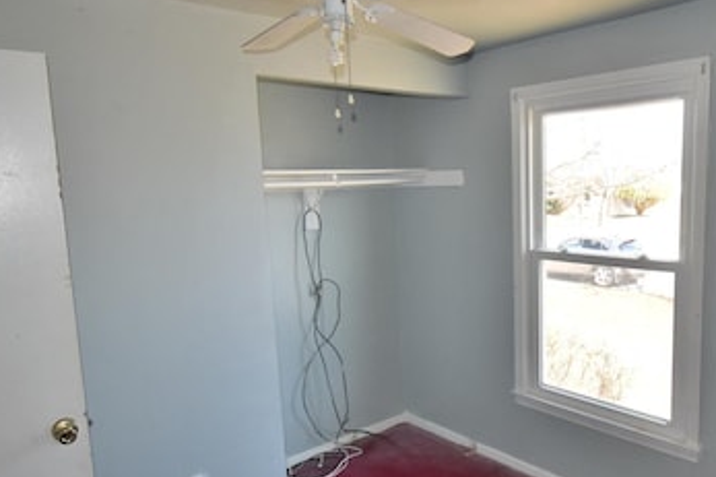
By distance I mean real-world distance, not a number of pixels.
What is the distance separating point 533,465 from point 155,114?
240cm

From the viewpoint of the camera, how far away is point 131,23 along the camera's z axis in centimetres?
221

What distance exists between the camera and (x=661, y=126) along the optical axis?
7.32 feet

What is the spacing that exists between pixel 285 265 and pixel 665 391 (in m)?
2.05

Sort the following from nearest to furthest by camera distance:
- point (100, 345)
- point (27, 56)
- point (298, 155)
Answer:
point (27, 56), point (100, 345), point (298, 155)

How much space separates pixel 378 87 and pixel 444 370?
1686 mm

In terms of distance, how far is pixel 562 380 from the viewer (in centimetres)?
275

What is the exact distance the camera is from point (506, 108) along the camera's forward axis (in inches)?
113

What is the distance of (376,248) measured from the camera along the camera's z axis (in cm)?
365

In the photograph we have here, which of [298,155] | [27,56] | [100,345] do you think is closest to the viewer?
[27,56]

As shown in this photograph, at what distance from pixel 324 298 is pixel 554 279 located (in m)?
1.36

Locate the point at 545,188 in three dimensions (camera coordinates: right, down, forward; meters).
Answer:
(0.93, -0.24, 2.74)

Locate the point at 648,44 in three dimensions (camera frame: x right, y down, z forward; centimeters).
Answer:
(119, -79, 223)

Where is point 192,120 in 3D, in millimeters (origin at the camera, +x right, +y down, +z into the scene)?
(-575, -422, 2323)

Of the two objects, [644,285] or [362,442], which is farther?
[362,442]

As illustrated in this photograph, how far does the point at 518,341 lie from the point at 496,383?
1.14ft

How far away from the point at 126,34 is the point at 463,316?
207cm

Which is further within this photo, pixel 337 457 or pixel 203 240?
pixel 337 457

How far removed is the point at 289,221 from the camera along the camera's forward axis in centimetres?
332

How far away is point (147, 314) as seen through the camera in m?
2.27

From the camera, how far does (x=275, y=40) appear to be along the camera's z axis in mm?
1915

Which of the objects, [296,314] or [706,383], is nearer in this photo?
[706,383]

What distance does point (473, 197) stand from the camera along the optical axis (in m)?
3.11
